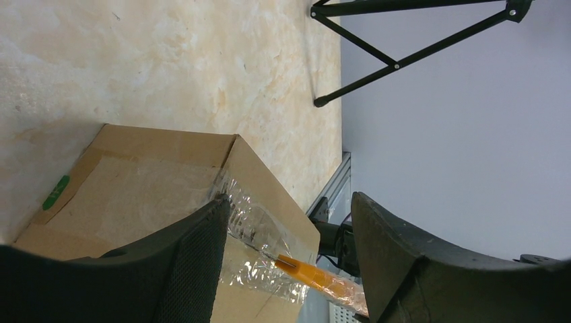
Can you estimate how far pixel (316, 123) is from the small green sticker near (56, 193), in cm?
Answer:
45.0 cm
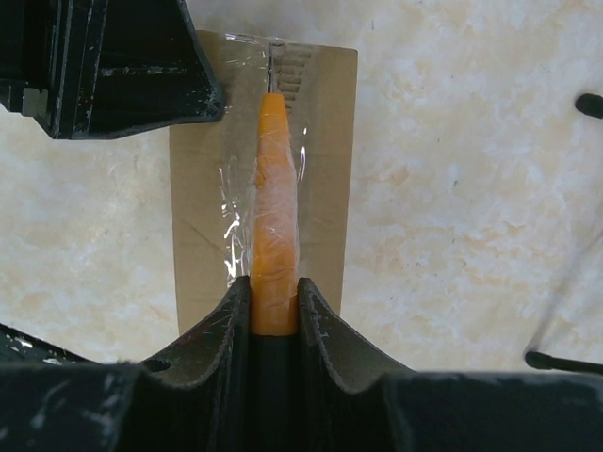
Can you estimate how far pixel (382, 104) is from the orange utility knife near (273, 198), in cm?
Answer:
23.8 cm
